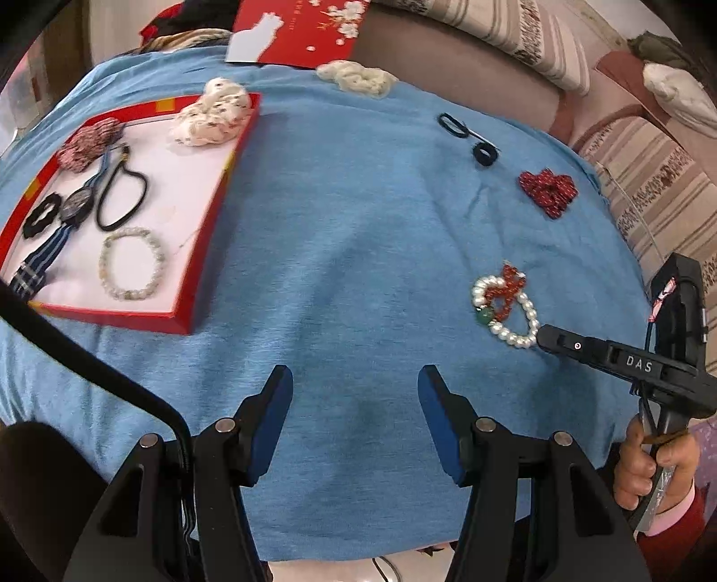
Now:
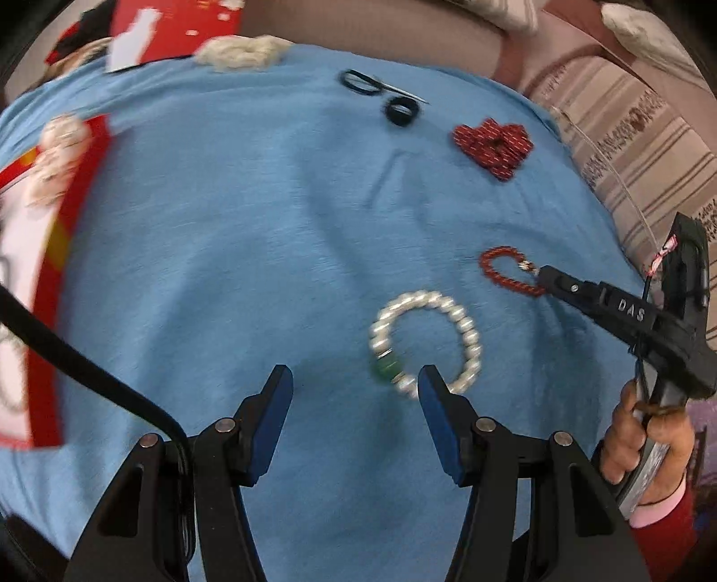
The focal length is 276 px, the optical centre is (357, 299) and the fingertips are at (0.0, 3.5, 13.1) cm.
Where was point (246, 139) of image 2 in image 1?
[379, 150]
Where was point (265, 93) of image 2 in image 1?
[387, 118]
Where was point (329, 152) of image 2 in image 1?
[438, 174]
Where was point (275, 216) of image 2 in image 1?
[411, 207]
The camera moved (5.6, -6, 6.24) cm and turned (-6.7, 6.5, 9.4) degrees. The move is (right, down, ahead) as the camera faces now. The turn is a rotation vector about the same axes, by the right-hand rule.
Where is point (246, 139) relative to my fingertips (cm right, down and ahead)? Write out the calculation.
Match in image 1: (379, 150)
Lens distortion: too large to triangulate
Depth by eye ~ 17.8 cm
Right of the camera ~ -8.7 cm
Down from the camera ~ -12.6 cm
Offset = (right, down, depth) - fingertips = (-8.7, -12.6, 17.8) - (0.0, 3.5, 13.1) = (-8.7, -16.1, 4.7) cm
Between the fingers? no
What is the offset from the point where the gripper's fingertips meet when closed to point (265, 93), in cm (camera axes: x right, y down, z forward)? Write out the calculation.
Match in image 1: (387, 118)
Lens distortion: too large to triangulate
Depth by eye ~ 20.6 cm
Right of the camera ~ -9.0 cm
Down from the camera ~ -20.4 cm
Offset = (right, down, depth) - fingertips = (-9.0, -20.4, 20.6) - (0.0, 3.5, 13.1) = (-9.0, -23.9, 7.5) cm
Between the fingers? no
